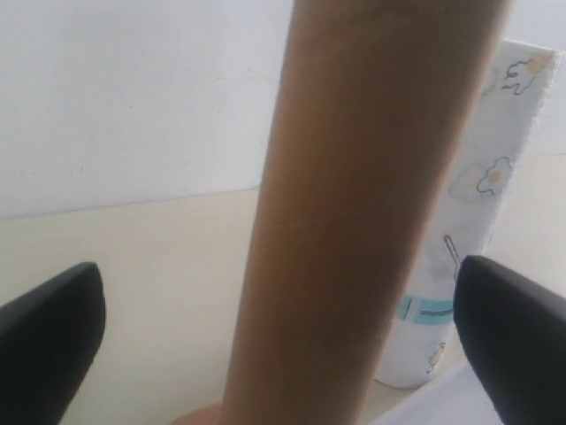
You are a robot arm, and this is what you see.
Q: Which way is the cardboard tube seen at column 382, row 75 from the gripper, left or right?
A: right
